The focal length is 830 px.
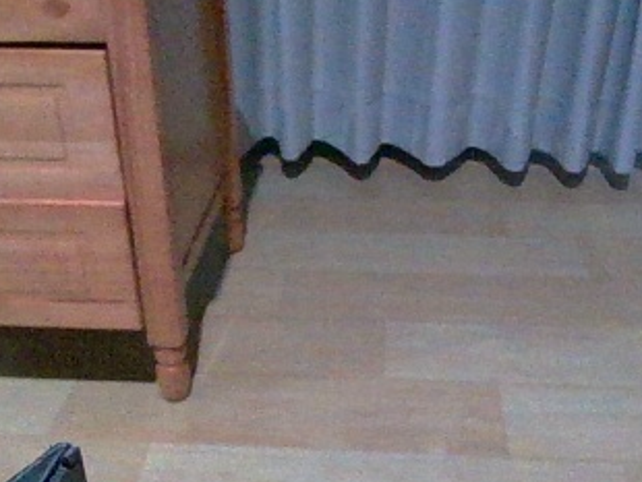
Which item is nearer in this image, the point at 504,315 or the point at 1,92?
the point at 1,92

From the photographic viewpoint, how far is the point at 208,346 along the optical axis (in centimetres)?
104.2

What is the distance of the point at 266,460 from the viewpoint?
86.0 centimetres

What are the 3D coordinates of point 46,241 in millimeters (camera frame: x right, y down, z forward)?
(-275, 1, 839)

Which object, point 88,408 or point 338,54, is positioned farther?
point 338,54

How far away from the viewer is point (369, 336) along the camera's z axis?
1.065 m

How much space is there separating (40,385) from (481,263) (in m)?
0.637

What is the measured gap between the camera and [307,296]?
3.771ft

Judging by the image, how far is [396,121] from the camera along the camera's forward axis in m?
1.325

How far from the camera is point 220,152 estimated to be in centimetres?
106.7

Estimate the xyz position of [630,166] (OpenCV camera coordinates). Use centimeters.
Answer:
(50.7, -12.1, 134.0)

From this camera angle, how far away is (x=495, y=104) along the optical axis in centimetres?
130.2

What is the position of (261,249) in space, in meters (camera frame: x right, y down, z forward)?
(-0.089, 0.014, 1.269)

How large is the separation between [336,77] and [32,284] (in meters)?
0.630

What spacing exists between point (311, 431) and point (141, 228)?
28.8 cm

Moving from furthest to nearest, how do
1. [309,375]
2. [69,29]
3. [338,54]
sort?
[338,54] → [309,375] → [69,29]

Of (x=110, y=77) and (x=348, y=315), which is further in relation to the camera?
(x=348, y=315)

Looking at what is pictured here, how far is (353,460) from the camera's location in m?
0.857

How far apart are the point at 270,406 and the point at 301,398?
0.039 meters

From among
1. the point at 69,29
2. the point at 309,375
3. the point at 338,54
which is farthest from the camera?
the point at 338,54

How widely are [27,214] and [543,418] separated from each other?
591 millimetres

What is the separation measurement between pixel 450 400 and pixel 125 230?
0.411 meters

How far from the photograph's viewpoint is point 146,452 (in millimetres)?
870
